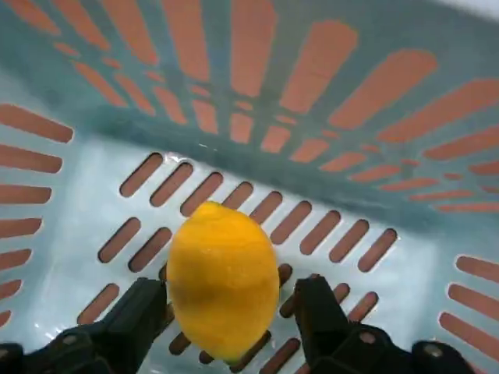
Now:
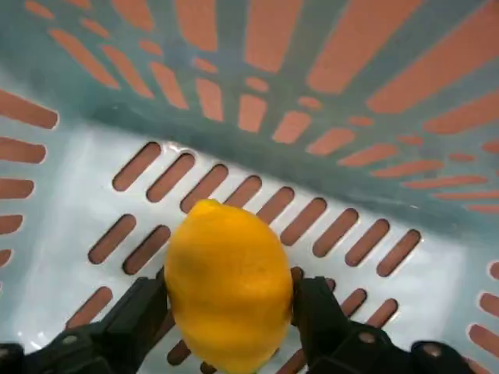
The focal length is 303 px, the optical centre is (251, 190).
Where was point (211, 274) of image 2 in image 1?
[208, 266]
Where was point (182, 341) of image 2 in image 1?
[181, 333]
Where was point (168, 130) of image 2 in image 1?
[169, 143]
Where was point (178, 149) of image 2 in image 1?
[178, 159]
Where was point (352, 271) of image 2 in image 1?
[335, 267]
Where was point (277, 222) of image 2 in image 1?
[268, 223]
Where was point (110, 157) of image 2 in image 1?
[117, 166]
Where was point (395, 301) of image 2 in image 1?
[375, 293]
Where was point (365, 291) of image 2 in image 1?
[347, 286]
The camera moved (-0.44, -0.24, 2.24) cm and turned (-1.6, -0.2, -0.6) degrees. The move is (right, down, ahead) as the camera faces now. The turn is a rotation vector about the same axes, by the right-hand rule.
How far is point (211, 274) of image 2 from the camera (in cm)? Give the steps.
In image 1: (208, 266)
Lens distortion: small
Without the rotation = (208, 266) rotated by (1.6, 0.2, 0.6) degrees = (209, 257)
Shift in y = 257 − 274 = -17 px
Pixels from centre = 257 − 190 = 67 px
Depth = (focal length × move down − pixels from centre × move ahead) / shift = (303 × (-0.24) − 67 × 2.24) / (-17) = (-72.72 − 150.08) / (-17) = -222.8 / (-17) = 13.1 cm
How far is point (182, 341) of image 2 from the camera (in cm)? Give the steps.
In image 1: (181, 333)
Lens distortion: small
Without the rotation = (181, 333) rotated by (1.6, 0.2, 0.6) degrees = (182, 322)
Shift in y = 322 − 341 = -19 px
Pixels from centre = 322 − 190 = 132 px
Depth = (focal length × move down − pixels from centre × move ahead) / shift = (303 × (-0.24) − 132 × 2.24) / (-19) = (-72.72 − 295.68) / (-19) = -368.4 / (-19) = 19.4 cm
